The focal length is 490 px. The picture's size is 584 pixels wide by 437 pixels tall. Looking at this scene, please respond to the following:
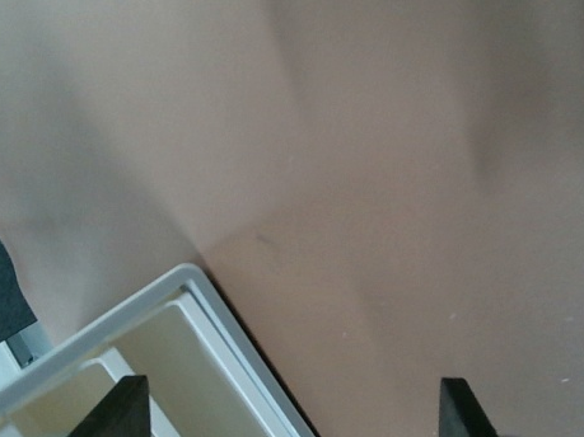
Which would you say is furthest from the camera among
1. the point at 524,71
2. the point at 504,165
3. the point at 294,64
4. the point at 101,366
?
the point at 101,366

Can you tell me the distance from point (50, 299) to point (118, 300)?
179 mm

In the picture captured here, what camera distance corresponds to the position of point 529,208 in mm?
200

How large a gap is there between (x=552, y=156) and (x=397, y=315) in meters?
0.127

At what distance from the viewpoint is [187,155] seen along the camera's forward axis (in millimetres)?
332

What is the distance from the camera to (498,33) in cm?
17.8

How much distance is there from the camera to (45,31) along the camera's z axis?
14.68 inches

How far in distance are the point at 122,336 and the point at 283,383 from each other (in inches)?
5.05

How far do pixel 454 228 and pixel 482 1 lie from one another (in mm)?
98

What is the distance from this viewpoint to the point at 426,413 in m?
0.296

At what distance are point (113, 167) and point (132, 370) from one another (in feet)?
0.524

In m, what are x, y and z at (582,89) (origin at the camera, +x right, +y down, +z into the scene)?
(0.104, -0.046, 0.168)

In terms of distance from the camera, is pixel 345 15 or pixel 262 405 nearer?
pixel 345 15

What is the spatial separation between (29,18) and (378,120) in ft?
0.978

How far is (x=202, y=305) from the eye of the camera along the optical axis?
1.215 ft

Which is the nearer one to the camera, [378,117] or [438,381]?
[378,117]

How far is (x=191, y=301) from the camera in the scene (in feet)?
1.205

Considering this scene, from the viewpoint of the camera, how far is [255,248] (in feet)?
1.083

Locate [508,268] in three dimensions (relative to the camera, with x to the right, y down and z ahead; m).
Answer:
(0.099, 0.023, 0.218)

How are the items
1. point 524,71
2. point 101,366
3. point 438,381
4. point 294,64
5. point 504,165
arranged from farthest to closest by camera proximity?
1. point 101,366
2. point 438,381
3. point 294,64
4. point 504,165
5. point 524,71

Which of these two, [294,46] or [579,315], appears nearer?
[579,315]

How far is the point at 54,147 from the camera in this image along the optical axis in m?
0.448

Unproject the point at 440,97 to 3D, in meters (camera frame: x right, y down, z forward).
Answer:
(0.063, -0.051, 0.204)
